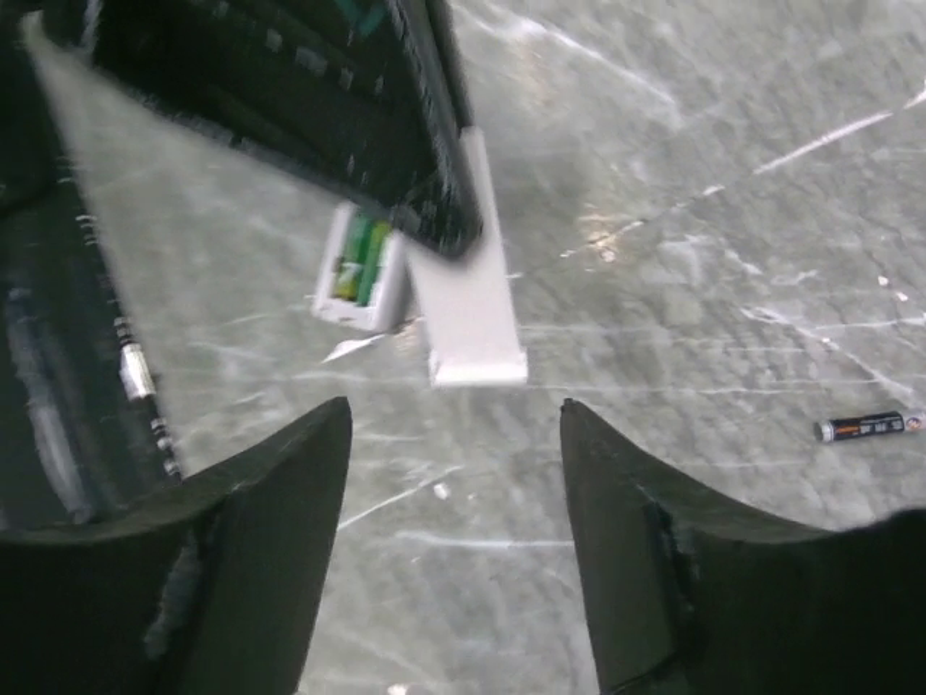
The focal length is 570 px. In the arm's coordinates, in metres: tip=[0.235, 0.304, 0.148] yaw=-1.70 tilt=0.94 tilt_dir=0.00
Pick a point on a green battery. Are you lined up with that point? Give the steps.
Green battery: at (374, 264)
Where the gripper would land if it went straight down: (514, 395)
Gap right in the picture ≈ -0.065 m
Gap up in the picture ≈ 0.063 m
Picture right, in the arm's axes = (cos(yaw), sin(yaw)) = (cos(-1.70), sin(-1.70)) = (-0.129, -0.992)
Picture up, in the arm's axes = (-sin(yaw), cos(yaw)) = (0.992, -0.129)
Move = gap right · picture right + gap up · picture up = -0.065 · (-0.129, -0.992) + 0.063 · (0.992, -0.129) = (0.071, 0.056) m
New position = tip + move = (0.235, 0.304) + (0.071, 0.056) = (0.306, 0.360) m
Length of the move = √(0.071² + 0.056²) = 0.090 m
Lined up (within 0.02 m)? 0.090 ≥ 0.02, so no
